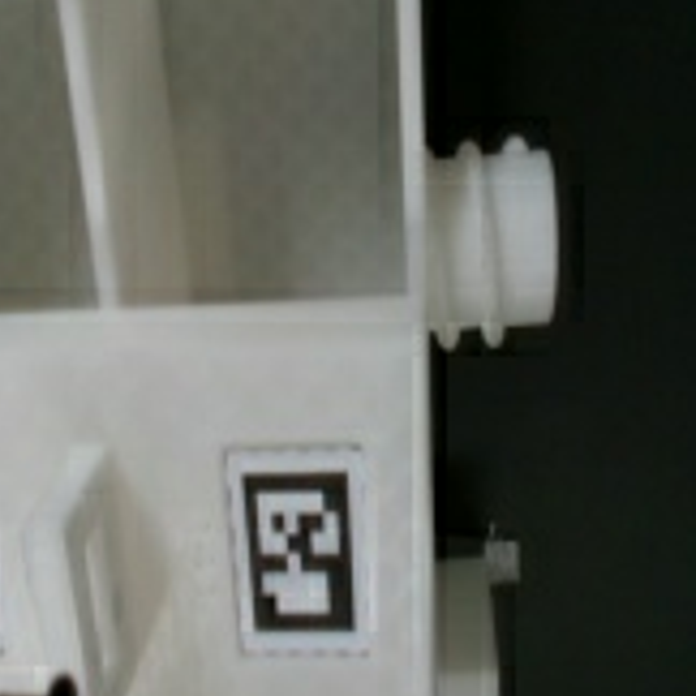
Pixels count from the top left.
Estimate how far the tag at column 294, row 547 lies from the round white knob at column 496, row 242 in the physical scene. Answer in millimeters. 51 millimeters
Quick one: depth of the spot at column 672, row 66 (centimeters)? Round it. 16 centimeters
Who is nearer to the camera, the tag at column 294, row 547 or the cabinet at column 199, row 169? the tag
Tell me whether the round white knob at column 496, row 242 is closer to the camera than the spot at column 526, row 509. yes
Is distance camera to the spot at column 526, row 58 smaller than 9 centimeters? no
